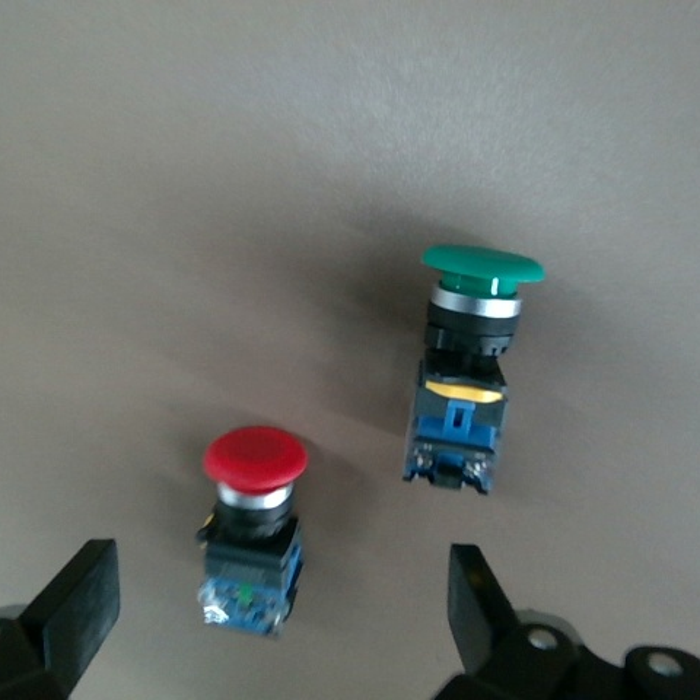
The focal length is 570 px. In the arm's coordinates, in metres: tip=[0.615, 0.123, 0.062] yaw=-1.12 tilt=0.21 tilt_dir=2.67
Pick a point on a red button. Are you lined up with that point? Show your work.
Red button: pixel (253, 514)
Going straight down, the gripper lands at: (327, 456)
Gap right in the picture ≈ -0.023 m
Gap up in the picture ≈ -0.011 m
Picture right, in the arm's axes = (cos(yaw), sin(yaw)) = (cos(-1.12), sin(-1.12)) = (0.436, -0.900)
Picture up, in the arm's axes = (-sin(yaw), cos(yaw)) = (0.900, 0.436)
Move = gap right * picture right + gap up * picture up = -0.023 * (0.436, -0.900) + (-0.011) * (0.900, 0.436) = (-0.020, 0.016) m
Target = tip + move = (0.615, 0.123) + (-0.020, 0.016) = (0.595, 0.139) m
Length of the move = sqrt((-0.020)^2 + 0.016^2) = 0.026 m
Lined up (within 0.02 m)? 0.026 >= 0.02, so no
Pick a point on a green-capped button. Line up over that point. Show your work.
Green-capped button: pixel (476, 350)
Going straight down, the gripper lands at: (327, 456)
Gap right in the picture ≈ 0.054 m
Gap up in the picture ≈ 0.054 m
Picture right, in the arm's axes = (cos(yaw), sin(yaw)) = (cos(-1.12), sin(-1.12)) = (0.436, -0.900)
Picture up, in the arm's axes = (-sin(yaw), cos(yaw)) = (0.900, 0.436)
Move = gap right * picture right + gap up * picture up = 0.054 * (0.436, -0.900) + 0.054 * (0.900, 0.436) = (0.072, -0.025) m
Target = tip + move = (0.615, 0.123) + (0.072, -0.025) = (0.687, 0.098) m
Length of the move = sqrt(0.072^2 + (-0.025)^2) = 0.076 m
Lined up already (within 0.02 m)? 0.076 >= 0.02, so no
